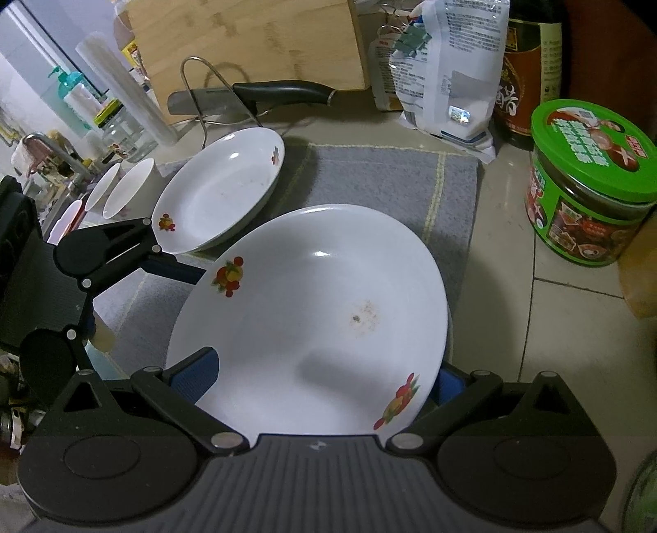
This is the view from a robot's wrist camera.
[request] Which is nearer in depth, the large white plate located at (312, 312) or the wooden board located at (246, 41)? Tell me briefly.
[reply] The large white plate is nearer the lens.
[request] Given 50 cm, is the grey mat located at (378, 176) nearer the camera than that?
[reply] Yes
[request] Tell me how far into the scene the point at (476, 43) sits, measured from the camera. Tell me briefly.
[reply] The camera is 14.9 cm from the point at (476, 43).
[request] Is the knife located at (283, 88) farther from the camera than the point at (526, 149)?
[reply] Yes
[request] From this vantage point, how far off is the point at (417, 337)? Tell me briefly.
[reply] The depth is 13.2 cm.
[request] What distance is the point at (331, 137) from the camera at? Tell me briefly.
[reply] About 31.4 cm.
